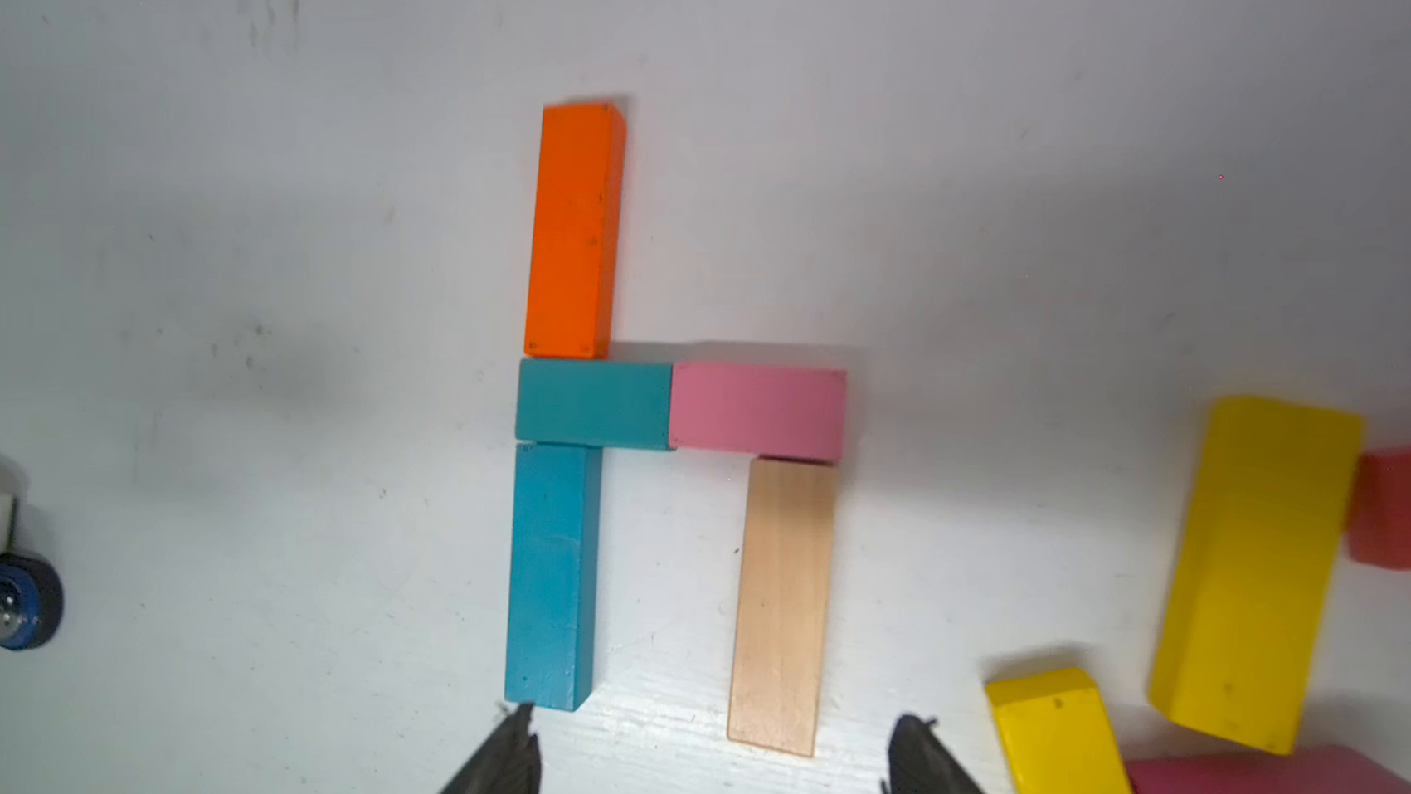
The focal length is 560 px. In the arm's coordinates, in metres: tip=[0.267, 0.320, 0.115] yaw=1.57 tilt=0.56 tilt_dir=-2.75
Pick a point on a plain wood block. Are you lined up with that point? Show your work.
Plain wood block: at (782, 612)
Going straight down, the gripper lands at: (778, 608)
Offset right in the picture ≈ 0.002 m
Offset up in the picture ≈ -0.001 m
Picture right, in the arm's axes = (cos(yaw), sin(yaw)) = (cos(1.57), sin(1.57)) = (0.001, 1.000)
Picture up, in the arm's axes = (-sin(yaw), cos(yaw)) = (-1.000, 0.001)
Move = offset right × picture right + offset up × picture up = 0.002 × (0.001, 1.000) + (-0.001) × (-1.000, 0.001) = (0.001, 0.002) m
New position = tip + move = (0.267, 0.320) + (0.001, 0.002) = (0.268, 0.322) m
Distance to move = √(0.001² + 0.002²) = 0.002 m
Lined up (within 0.02 m)? 0.002 < 0.02, so yes
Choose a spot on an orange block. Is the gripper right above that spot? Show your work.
Orange block: at (572, 242)
Going straight down, the gripper lands at: (778, 608)
Offset right in the picture ≈ -0.075 m
Offset up in the picture ≈ 0.121 m
Picture right, in the arm's axes = (cos(yaw), sin(yaw)) = (cos(1.57), sin(1.57)) = (0.001, 1.000)
Picture up, in the arm's axes = (-sin(yaw), cos(yaw)) = (-1.000, 0.001)
Move = offset right × picture right + offset up × picture up = -0.075 × (0.001, 1.000) + 0.121 × (-1.000, 0.001) = (-0.121, -0.075) m
New position = tip + move = (0.267, 0.320) + (-0.121, -0.075) = (0.146, 0.245) m
Distance to move = √((-0.121)² + (-0.075)²) = 0.142 m
Lined up (within 0.02 m)? 0.142 ≥ 0.02, so no
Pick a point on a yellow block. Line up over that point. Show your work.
Yellow block: at (1280, 454)
Going straight down, the gripper lands at: (778, 608)
Offset right in the picture ≈ 0.141 m
Offset up in the picture ≈ 0.050 m
Picture right, in the arm's axes = (cos(yaw), sin(yaw)) = (cos(1.57), sin(1.57)) = (0.001, 1.000)
Picture up, in the arm's axes = (-sin(yaw), cos(yaw)) = (-1.000, 0.001)
Move = offset right × picture right + offset up × picture up = 0.141 × (0.001, 1.000) + 0.050 × (-1.000, 0.001) = (-0.050, 0.141) m
New position = tip + move = (0.267, 0.320) + (-0.050, 0.141) = (0.217, 0.461) m
Distance to move = √((-0.050)² + 0.141²) = 0.150 m
Lined up before moving (within 0.02 m)? 0.150 ≥ 0.02, so no
